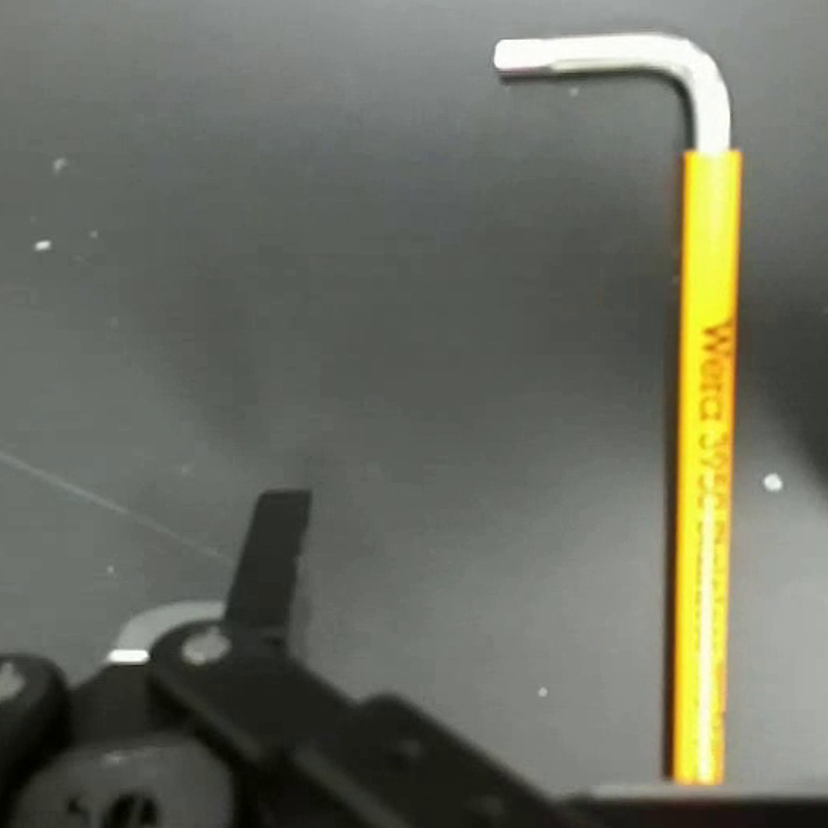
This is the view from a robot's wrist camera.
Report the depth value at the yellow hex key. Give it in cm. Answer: Roughly 17.1 centimetres.
